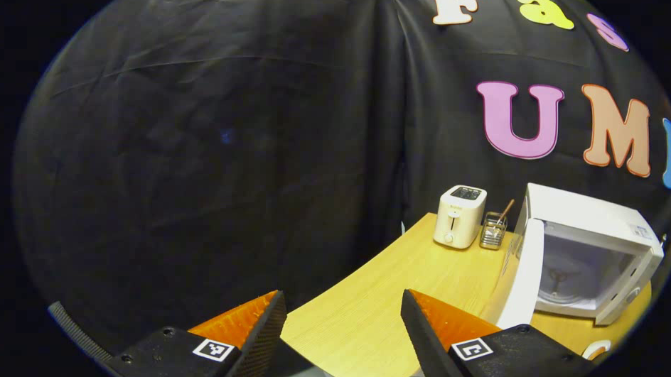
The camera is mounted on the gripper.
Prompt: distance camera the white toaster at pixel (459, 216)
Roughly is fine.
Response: 56 cm.

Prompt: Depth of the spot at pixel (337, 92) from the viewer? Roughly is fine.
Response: 61 cm.

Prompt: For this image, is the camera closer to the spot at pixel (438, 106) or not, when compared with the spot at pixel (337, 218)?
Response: No.

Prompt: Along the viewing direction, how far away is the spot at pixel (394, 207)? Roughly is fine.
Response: 93 cm.

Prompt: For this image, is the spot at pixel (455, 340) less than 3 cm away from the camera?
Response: No.

